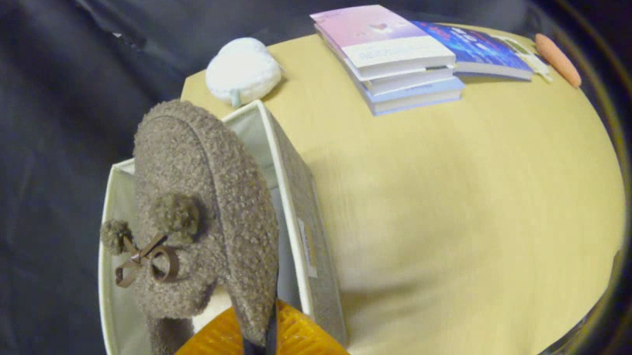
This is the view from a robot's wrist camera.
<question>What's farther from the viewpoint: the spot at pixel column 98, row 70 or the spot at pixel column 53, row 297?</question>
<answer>The spot at pixel column 98, row 70</answer>
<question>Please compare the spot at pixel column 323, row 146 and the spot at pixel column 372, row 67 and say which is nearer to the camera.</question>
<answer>The spot at pixel column 372, row 67</answer>
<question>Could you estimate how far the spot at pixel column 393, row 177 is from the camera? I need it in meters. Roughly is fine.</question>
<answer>0.33 m</answer>
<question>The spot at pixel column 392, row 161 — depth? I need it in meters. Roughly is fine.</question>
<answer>0.34 m</answer>
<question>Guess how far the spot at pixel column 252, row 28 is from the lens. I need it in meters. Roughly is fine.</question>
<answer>0.60 m</answer>
